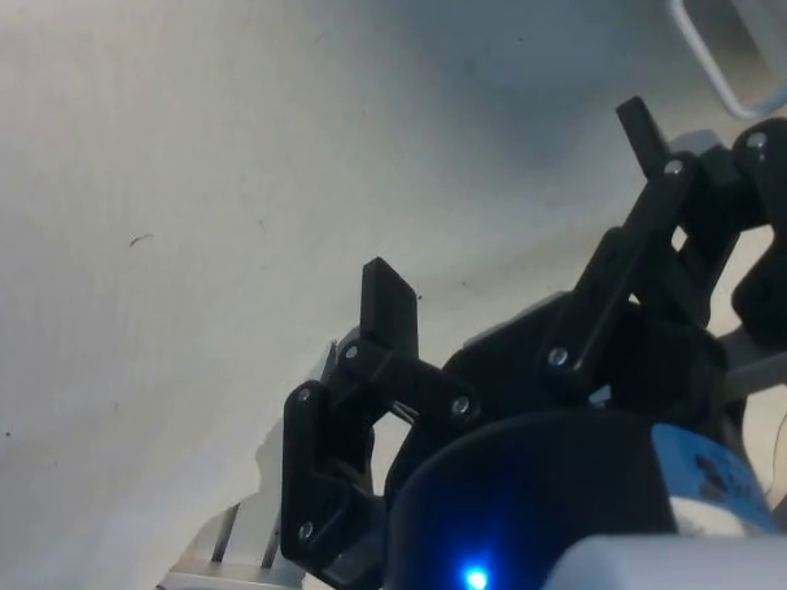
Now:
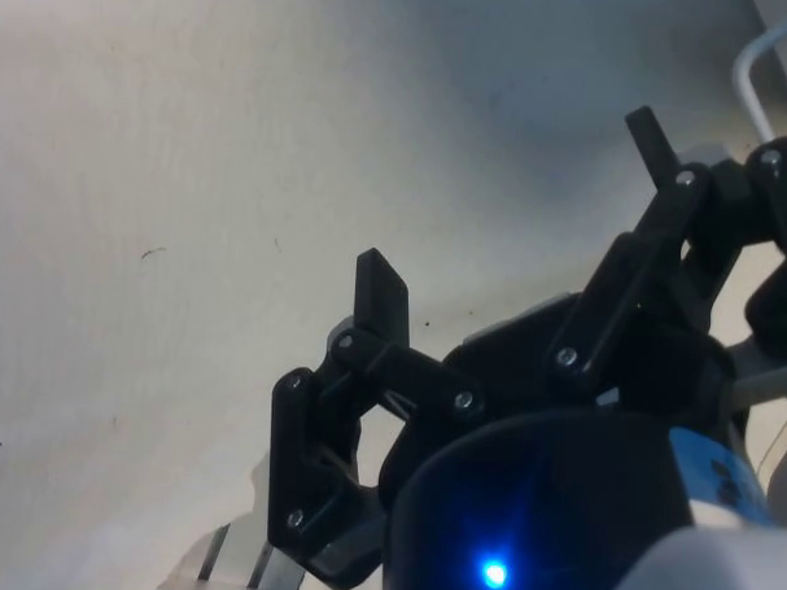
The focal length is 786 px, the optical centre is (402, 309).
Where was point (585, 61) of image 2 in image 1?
[563, 22]
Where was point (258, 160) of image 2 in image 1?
[238, 142]
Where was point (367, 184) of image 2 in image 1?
[349, 161]
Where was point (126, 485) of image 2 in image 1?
[134, 470]
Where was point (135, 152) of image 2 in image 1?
[116, 141]
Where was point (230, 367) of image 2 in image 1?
[226, 350]
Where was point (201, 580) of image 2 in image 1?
[215, 561]
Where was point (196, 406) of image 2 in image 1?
[196, 390]
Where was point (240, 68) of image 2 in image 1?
[212, 51]
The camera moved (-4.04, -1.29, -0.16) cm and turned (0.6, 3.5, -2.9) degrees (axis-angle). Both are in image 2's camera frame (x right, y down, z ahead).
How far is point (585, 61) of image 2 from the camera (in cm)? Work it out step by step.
In image 1: (563, 22)
Lens distortion: small
Without the rotation = (563, 22) rotated by (-0.6, -3.5, 2.9) degrees = (527, 42)
Shift in x = 527 − 585 = -58 px
Pixels from centre = 527 − 402 = 125 px
Depth = (focal length × move right − pixels from centre × move ahead) / shift = (786 × (-4.04) − 125 × (-0.16)) / (-58) = (-3175.44 − (-20)) / (-58) = -3155.44 / (-58) = 54.4 cm
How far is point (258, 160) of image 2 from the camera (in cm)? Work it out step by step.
In image 1: (238, 142)
Lens distortion: small
Without the rotation = (238, 142) rotated by (-0.6, -3.5, 2.9) degrees = (196, 139)
Shift in x = 196 − 258 = -62 px
Pixels from centre = 196 − 402 = -206 px
Depth = (focal length × move right − pixels from centre × move ahead) / shift = (786 × (-4.04) − (-206) × (-0.16)) / (-62) = (-3175.44 − 32.96) / (-62) = -3208.4 / (-62) = 51.7 cm
